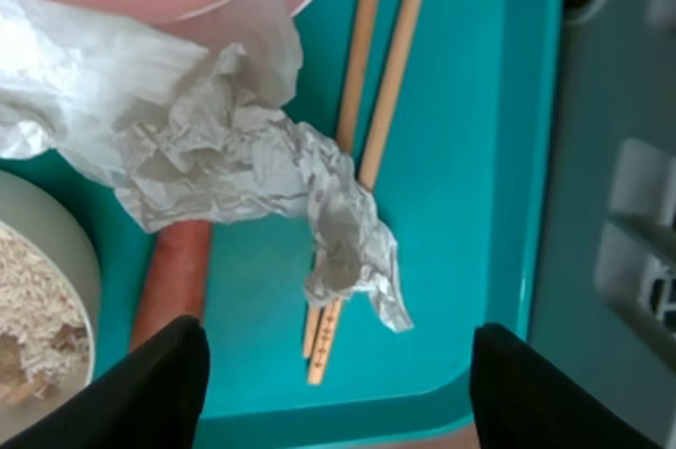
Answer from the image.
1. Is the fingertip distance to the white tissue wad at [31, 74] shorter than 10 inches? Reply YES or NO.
YES
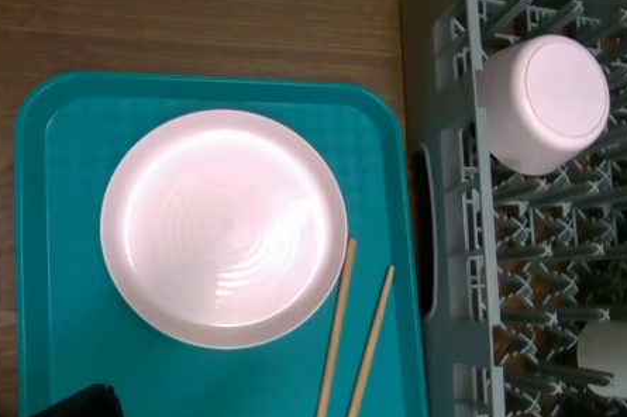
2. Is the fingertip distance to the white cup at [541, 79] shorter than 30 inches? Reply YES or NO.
YES
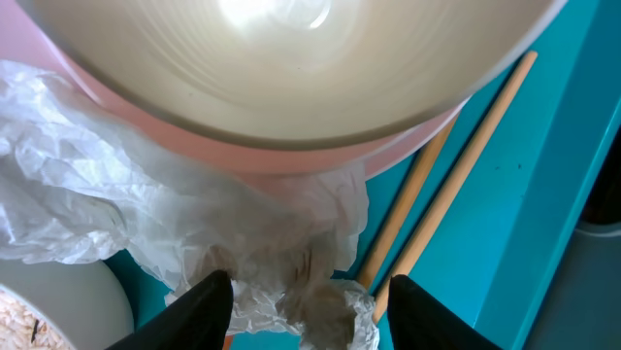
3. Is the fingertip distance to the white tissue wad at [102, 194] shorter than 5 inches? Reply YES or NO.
YES
